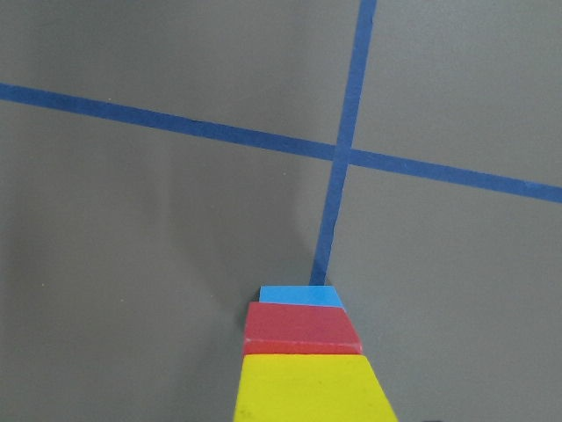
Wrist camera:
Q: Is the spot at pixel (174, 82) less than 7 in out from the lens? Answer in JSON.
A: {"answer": false}
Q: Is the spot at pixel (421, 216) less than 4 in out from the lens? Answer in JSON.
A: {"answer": false}
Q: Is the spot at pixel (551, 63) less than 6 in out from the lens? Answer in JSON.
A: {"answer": false}
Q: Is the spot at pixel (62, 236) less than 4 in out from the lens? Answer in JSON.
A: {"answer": false}
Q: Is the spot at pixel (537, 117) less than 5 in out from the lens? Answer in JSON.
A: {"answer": false}
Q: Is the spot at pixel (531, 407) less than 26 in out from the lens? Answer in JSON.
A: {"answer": true}
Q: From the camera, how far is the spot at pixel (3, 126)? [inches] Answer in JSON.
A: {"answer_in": 9.9}
